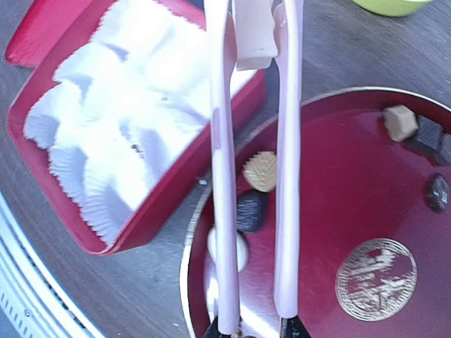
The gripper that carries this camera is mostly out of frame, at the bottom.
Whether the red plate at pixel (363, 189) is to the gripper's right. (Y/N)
Y

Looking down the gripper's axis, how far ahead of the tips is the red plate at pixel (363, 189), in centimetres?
12.0 centimetres

